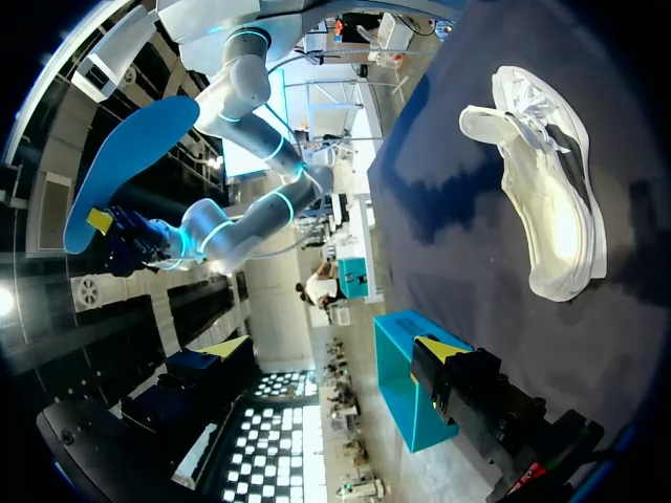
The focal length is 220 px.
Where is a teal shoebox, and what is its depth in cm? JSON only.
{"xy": [352, 277], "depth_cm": 160.2}
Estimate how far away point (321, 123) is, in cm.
338.9
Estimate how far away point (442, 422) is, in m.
0.379
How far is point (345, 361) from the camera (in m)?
7.638
